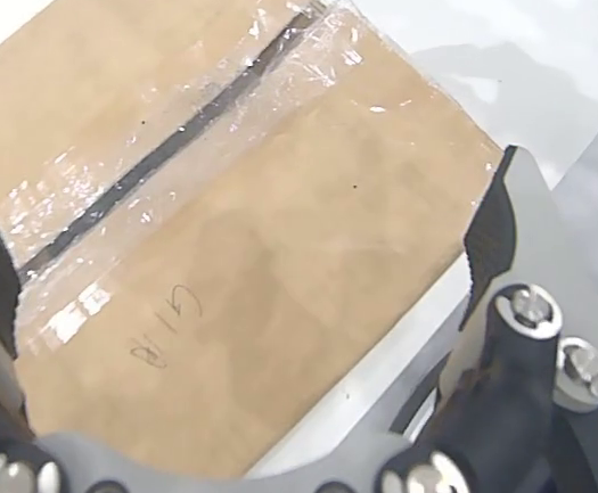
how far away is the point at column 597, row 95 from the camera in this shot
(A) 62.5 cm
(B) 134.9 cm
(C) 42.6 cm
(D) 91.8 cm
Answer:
C
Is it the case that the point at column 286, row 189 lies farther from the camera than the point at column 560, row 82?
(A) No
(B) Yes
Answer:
A
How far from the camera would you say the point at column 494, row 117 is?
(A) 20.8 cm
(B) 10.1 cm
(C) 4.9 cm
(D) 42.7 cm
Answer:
D
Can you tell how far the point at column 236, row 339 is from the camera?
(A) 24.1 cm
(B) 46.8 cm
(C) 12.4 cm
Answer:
A
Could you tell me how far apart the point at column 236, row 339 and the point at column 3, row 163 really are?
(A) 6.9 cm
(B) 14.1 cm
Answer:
B
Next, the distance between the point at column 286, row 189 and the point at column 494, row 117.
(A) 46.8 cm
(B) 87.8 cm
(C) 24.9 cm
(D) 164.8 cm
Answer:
C
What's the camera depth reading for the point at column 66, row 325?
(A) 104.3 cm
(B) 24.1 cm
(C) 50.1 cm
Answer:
B
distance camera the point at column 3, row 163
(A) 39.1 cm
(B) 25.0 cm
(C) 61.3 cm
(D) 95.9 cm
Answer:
B
